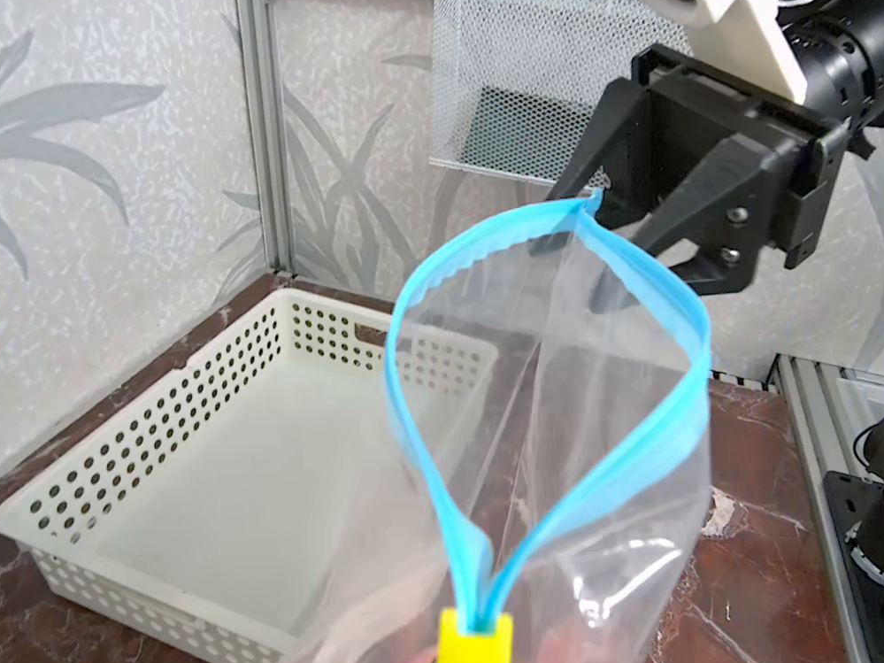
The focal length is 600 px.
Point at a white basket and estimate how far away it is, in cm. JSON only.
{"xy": [177, 524], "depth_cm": 49.2}
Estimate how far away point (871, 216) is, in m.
0.678
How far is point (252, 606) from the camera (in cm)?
44.0
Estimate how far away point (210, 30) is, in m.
0.714
